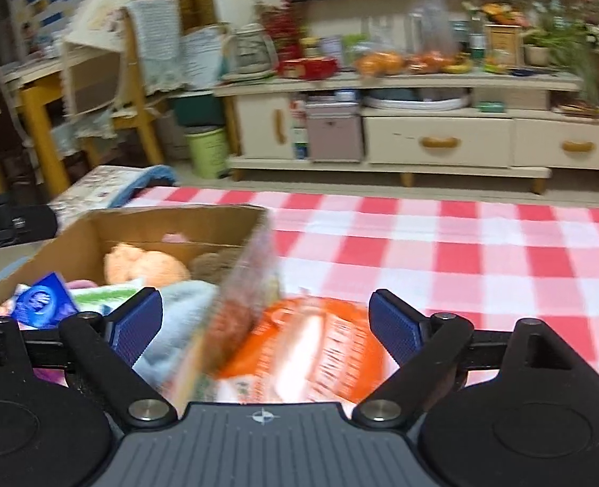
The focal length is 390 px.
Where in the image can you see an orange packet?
(316, 352)

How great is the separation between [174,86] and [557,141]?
150.1 cm

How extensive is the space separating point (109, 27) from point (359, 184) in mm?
1147

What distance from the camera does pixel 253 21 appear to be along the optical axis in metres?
1.485

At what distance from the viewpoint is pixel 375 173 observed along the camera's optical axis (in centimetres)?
150.7

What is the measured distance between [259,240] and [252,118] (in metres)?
1.285

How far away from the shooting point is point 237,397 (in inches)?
8.29

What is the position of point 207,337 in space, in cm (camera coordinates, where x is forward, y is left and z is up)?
(20.9, 4.9, -5.2)

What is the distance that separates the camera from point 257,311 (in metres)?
0.284

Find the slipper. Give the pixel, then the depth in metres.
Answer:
[183,320], 0.217 metres

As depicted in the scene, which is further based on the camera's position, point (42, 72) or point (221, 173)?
point (221, 173)

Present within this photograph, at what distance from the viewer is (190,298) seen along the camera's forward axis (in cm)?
23.3

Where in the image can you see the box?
(66,243)

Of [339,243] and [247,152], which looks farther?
[247,152]

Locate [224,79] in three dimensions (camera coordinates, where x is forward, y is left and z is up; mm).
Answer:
(1446, 291, 643)

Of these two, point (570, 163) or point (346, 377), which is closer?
point (346, 377)

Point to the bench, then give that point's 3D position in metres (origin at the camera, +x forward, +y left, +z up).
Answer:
[529, 256], at (0.361, -0.238, -0.020)

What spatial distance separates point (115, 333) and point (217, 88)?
4.901 feet

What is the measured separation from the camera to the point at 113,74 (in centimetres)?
146.2

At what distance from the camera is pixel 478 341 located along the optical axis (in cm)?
8.7

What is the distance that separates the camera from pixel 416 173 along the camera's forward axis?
1412 millimetres
